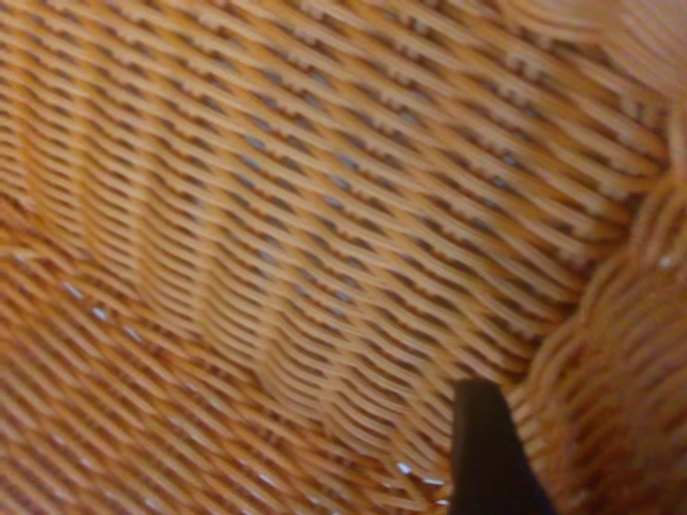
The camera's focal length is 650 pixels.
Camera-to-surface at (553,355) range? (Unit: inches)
The surface at (553,355) lies at roughly 5.7 in from the camera.

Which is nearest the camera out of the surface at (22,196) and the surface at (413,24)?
Between the surface at (413,24) and the surface at (22,196), the nearer to the camera turns out to be the surface at (413,24).

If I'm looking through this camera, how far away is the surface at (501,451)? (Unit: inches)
The estimated depth of the surface at (501,451) from the camera is 3.8 in.

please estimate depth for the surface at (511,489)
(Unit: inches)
The z-distance from the camera to the surface at (511,489) is 3.4 in.

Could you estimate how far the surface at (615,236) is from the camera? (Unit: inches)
In this image, the depth of the surface at (615,236) is roughly 5.3 in.

